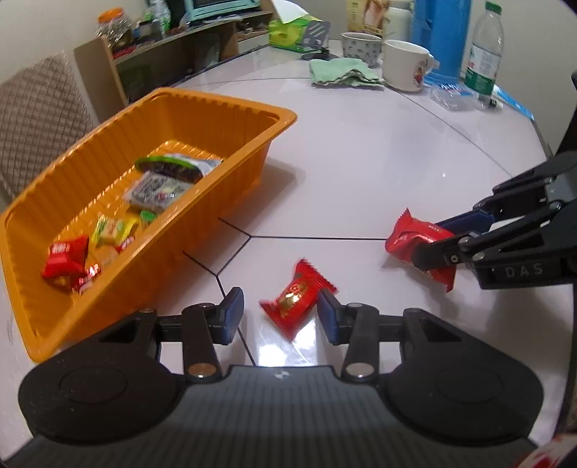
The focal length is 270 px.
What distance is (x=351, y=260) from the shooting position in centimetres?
20.7

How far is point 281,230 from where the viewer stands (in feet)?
0.748

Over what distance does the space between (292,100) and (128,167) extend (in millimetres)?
260

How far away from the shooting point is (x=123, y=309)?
0.552 ft

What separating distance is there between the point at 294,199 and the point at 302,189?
1.5 cm

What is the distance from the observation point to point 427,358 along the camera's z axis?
0.058 meters

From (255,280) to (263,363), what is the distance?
6.3 cm

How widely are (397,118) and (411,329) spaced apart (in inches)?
14.00

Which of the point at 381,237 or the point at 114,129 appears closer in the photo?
the point at 381,237

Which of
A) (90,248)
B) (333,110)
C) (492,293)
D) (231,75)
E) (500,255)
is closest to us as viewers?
(500,255)

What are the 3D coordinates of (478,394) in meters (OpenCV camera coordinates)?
(0.045, 0.038, 0.040)

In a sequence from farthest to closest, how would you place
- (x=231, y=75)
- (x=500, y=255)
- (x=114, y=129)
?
1. (x=231, y=75)
2. (x=114, y=129)
3. (x=500, y=255)

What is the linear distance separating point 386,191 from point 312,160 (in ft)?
0.285

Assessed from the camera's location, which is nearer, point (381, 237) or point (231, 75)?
point (381, 237)

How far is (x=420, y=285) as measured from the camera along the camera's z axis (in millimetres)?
188

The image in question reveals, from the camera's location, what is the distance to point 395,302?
18.1cm

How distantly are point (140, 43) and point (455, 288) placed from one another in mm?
1144

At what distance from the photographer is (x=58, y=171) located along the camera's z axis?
0.218 meters

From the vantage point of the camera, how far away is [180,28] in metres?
0.811

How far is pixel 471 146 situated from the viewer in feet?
1.005

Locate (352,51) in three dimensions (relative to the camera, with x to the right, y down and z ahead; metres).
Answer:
(0.148, -0.374, 0.466)

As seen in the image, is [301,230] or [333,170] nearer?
[301,230]

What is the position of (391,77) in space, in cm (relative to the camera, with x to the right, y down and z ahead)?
(19.5, -27.0, 39.8)
